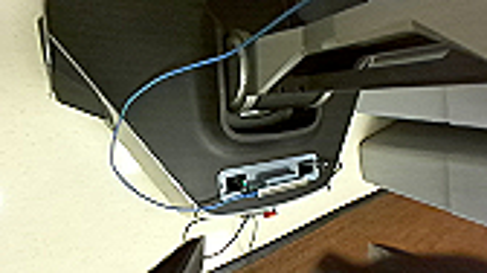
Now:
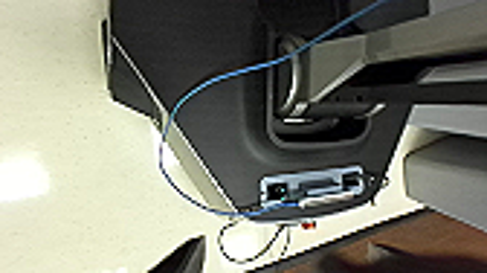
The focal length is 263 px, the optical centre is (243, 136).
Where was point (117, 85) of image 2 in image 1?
[61, 87]
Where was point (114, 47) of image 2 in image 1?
[53, 47]
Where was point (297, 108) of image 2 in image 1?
[248, 101]
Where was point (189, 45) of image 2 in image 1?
[135, 42]
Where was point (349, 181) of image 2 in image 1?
[304, 168]
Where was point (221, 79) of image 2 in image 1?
[169, 76]
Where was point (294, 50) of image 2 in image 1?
[241, 44]
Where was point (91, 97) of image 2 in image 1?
[36, 101]
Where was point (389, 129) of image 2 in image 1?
[339, 115]
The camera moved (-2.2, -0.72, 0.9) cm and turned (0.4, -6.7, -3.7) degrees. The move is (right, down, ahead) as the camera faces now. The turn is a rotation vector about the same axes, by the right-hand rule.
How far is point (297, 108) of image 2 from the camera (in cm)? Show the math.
Match in image 1: (248, 101)
Lens distortion: small
With the camera's turn undone = (248, 101) rotated by (-0.4, 6.7, 3.7) degrees = (281, 104)
Shift in x = 281 − 297 = -16 px
Pixels from centre = 281 − 243 = 38 px
Depth = (focal length × move right − pixels from centre × move ahead) / shift = (263 × (-2.2) − 38 × 0.9) / (-16) = (-578.6 − 34.2) / (-16) = -612.8 / (-16) = 38.3 cm
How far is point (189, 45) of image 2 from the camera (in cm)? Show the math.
Match in image 1: (135, 42)
Lens distortion: small
With the camera's turn undone = (135, 42) rotated by (-0.4, 6.7, 3.7) degrees = (176, 42)
Shift in x = 176 − 189 = -13 px
Pixels from centre = 176 − 243 = -67 px
Depth = (focal length × move right − pixels from centre × move ahead) / shift = (263 × (-2.2) − (-67) × 0.9) / (-13) = (-578.6 − (-60.3)) / (-13) = -518.3 / (-13) = 39.9 cm
